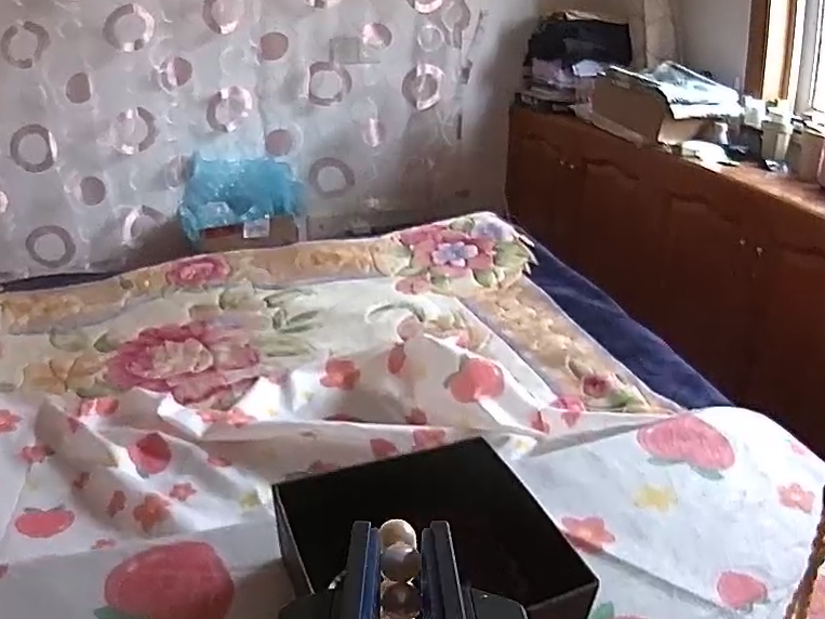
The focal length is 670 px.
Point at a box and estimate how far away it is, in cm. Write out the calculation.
Position in the image: (513, 551)
Endpoints: (275, 488), (584, 562)
Size in the image = sqrt((584 - 275)^2 + (562 - 488)^2) = 318 px
True size: about 16.6 cm
Distance = focal length * true size / size in the image = 670 * 16.6 / 318 = 35.0 cm
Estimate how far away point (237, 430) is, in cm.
89.1
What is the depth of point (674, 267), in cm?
169.2
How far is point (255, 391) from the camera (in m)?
0.965
